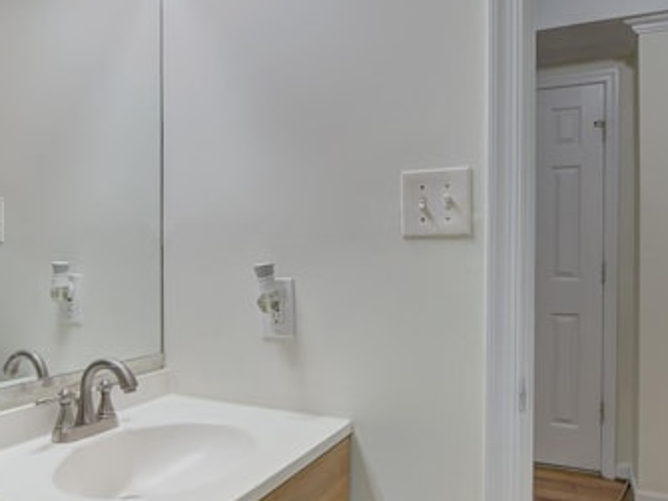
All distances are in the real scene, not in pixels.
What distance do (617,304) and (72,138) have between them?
282 cm

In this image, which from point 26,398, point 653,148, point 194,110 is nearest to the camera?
point 26,398

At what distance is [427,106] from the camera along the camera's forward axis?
130cm

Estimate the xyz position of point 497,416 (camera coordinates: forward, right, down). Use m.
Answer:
(1.21, 0.30, 0.31)

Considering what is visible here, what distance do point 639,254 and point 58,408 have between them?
106 inches

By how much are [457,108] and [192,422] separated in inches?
33.0

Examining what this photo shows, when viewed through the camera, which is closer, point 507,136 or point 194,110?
point 507,136

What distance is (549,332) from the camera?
3.46 m

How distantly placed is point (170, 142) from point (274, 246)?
1.30ft

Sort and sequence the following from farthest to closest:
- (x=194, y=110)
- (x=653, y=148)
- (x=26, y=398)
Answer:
(x=653, y=148) → (x=194, y=110) → (x=26, y=398)

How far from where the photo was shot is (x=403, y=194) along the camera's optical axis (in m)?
1.32

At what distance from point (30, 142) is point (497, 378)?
1.04 metres

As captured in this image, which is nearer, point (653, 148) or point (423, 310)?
point (423, 310)

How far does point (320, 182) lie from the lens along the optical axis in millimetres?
1387

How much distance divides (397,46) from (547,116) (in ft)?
7.74

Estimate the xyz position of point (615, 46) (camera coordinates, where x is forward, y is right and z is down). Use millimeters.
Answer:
(3287, 1343, -983)

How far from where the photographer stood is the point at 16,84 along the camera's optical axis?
1.23 m

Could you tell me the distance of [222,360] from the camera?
58.2 inches

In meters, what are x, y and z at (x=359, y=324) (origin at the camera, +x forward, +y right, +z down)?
(1.35, 0.05, 0.16)

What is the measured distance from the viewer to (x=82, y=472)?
1103 mm

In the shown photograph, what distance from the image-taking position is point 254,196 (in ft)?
4.75

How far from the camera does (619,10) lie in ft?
9.78

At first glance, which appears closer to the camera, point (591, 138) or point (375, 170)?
point (375, 170)
